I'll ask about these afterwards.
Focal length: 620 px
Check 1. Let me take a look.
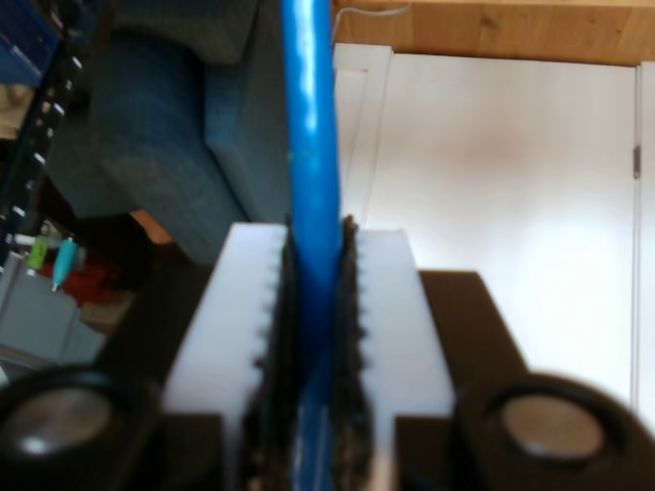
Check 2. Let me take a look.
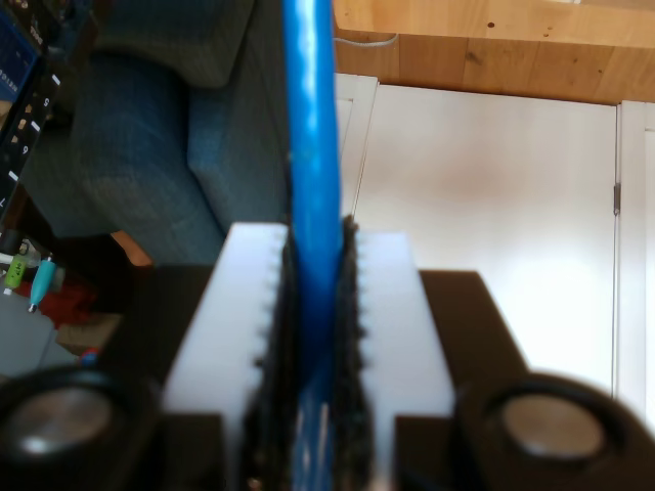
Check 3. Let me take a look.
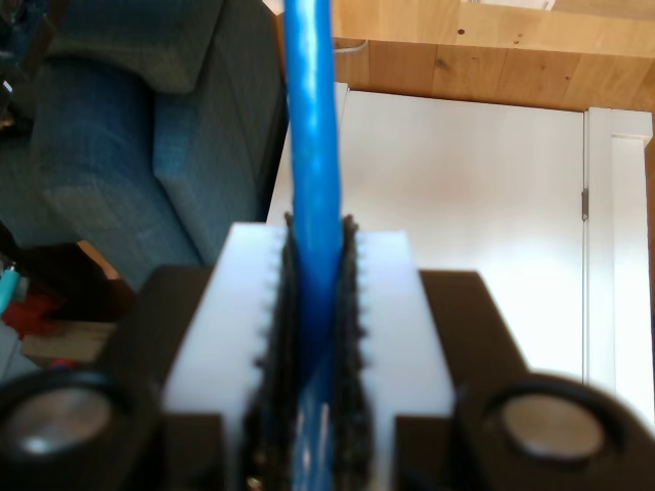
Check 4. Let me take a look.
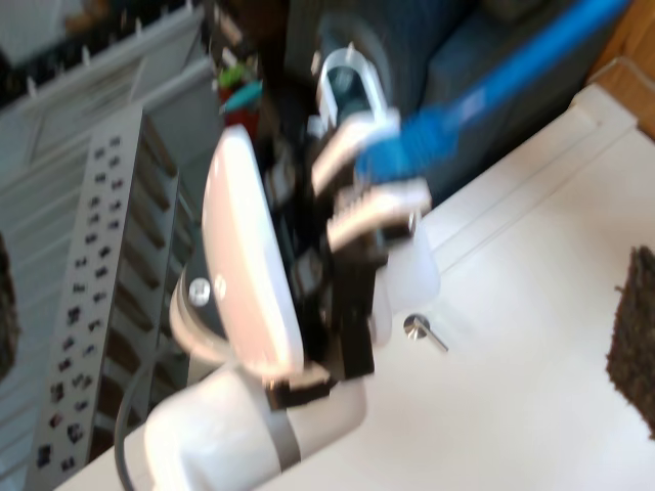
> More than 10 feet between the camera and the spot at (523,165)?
no
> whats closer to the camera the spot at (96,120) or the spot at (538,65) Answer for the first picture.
the spot at (96,120)
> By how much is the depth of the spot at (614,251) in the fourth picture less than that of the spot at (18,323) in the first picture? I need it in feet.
5.0 feet
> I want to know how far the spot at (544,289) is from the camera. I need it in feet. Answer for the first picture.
about 5.4 feet
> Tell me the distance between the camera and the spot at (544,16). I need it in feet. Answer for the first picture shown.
about 5.7 feet
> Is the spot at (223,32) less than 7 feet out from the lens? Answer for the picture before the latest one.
yes
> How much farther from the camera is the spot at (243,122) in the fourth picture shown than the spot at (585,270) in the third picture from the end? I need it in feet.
4.1 feet
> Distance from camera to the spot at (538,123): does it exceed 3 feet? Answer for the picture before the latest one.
yes
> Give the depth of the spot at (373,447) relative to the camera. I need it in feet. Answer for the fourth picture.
about 5.0 feet
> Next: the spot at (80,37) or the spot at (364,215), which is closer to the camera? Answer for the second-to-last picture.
the spot at (80,37)
